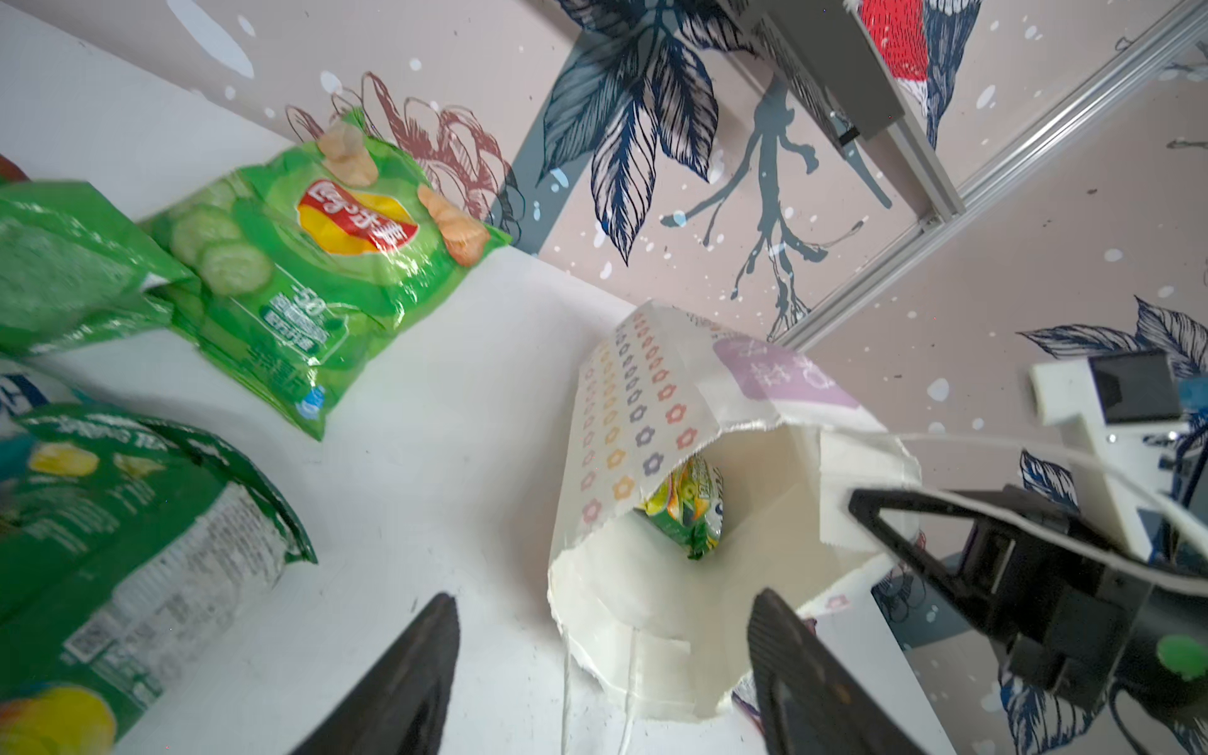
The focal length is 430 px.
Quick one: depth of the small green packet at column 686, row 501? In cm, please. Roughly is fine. 39 centimeters.
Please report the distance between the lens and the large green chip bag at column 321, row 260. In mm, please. 283 millimeters.
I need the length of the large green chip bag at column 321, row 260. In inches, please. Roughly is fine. 8 inches.
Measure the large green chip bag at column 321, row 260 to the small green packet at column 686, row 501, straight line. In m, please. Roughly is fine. 0.34 meters.
